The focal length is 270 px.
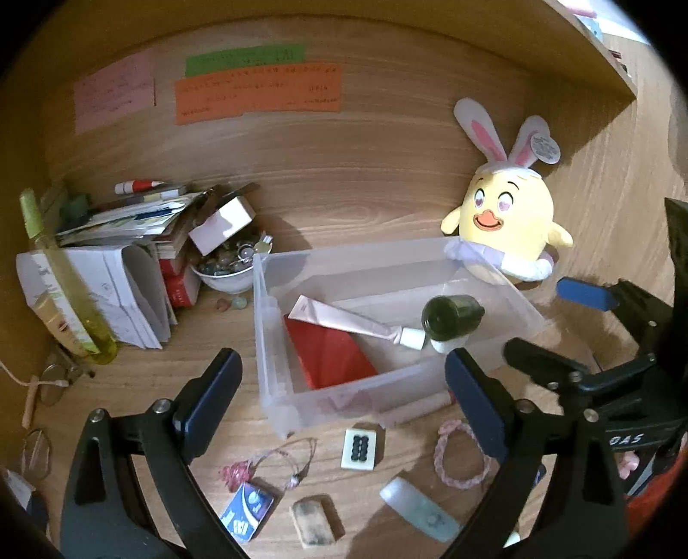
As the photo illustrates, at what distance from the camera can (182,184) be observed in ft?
0.95

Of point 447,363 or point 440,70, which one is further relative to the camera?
point 440,70

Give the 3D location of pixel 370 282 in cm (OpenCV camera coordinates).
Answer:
(3.3, 0.6, 32.2)

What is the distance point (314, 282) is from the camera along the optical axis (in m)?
0.30

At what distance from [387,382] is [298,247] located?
275 mm

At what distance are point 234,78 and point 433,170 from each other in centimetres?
31.1

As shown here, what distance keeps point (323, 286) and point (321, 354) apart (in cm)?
9.4

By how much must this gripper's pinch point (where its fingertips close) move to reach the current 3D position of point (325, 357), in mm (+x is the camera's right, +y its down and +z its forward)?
(-16, 37, 100)

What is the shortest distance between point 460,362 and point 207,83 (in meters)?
0.36

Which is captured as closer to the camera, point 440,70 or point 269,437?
point 269,437

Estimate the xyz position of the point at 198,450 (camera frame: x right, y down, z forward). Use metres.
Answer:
(-0.046, 0.054, 0.061)

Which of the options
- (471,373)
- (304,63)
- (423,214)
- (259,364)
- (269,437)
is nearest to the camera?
(471,373)

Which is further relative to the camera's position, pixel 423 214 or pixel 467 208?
pixel 423 214

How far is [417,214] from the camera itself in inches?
16.07

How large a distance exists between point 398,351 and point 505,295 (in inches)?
5.35

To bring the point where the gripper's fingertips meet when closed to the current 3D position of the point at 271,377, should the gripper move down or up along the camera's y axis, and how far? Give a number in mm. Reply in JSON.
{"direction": "down", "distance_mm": 32}

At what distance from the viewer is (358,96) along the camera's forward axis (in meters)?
0.28

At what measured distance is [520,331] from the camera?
196 millimetres

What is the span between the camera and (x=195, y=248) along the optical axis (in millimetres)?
281

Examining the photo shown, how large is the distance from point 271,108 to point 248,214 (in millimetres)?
138

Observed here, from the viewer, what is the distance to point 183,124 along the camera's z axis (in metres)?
0.24

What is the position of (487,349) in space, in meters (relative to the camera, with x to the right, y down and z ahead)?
(0.118, 0.059, 0.188)

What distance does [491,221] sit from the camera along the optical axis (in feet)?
1.00

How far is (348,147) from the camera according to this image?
12.65 inches

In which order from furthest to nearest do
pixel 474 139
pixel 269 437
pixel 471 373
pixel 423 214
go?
pixel 423 214
pixel 474 139
pixel 269 437
pixel 471 373

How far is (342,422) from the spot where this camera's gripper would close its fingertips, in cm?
11.6

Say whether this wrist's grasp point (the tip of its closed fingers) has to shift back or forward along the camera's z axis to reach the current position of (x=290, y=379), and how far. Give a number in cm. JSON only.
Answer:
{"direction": "forward", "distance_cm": 10.1}
